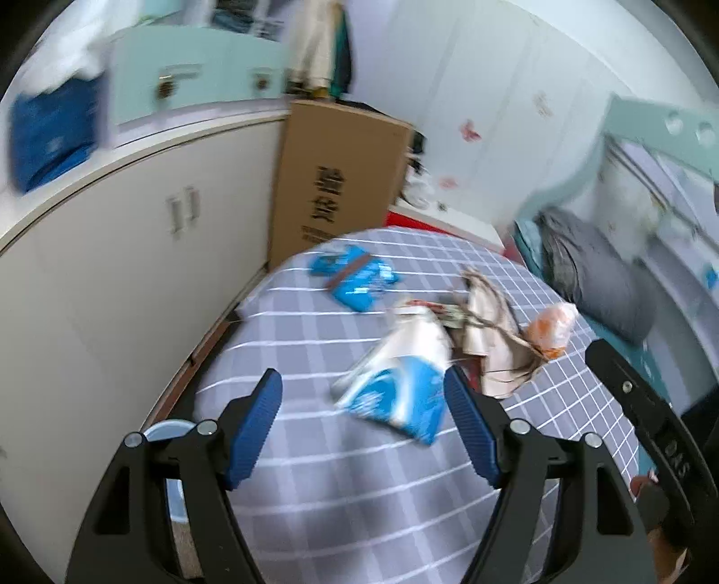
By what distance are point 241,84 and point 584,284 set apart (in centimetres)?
158.2

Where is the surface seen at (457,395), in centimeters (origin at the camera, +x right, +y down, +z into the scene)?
(3.8, 3.7, 9.9)

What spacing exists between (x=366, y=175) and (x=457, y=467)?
0.938 m

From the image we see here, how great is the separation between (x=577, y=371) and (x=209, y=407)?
1.464ft

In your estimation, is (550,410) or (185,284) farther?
(185,284)

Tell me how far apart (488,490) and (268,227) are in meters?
1.212

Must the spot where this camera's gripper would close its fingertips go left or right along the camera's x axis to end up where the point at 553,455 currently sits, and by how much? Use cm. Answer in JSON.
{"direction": "right", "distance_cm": 5.8}

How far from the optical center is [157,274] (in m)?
0.565

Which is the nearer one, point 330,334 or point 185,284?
point 330,334

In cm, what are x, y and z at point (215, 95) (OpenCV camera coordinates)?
(-42.9, -59.9, 55.8)

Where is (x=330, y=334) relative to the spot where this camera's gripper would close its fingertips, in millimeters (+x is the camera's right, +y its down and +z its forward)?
(-28, -3, 119)

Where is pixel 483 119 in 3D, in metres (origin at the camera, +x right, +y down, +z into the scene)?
(0.693, -1.018, 1.202)

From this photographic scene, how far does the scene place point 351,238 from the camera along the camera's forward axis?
0.380 metres

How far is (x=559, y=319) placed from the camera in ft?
0.712

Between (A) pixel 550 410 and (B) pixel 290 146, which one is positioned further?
(B) pixel 290 146

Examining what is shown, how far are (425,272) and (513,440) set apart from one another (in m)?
0.311

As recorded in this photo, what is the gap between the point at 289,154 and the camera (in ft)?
3.007

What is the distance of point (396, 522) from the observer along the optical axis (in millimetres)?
141

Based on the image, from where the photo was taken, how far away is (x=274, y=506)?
0.439 feet

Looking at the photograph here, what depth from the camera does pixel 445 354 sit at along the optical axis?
23.8cm

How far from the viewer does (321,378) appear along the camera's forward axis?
0.707 feet

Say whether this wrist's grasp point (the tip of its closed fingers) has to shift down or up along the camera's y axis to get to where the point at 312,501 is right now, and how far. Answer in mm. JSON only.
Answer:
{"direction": "down", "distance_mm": 97}

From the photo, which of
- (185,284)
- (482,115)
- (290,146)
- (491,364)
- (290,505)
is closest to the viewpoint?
(290,505)

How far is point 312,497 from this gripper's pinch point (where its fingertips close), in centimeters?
10.1

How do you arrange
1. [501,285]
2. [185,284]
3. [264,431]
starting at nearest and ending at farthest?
[264,431], [501,285], [185,284]

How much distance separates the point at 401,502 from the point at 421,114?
1666 mm

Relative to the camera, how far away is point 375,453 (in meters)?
0.179
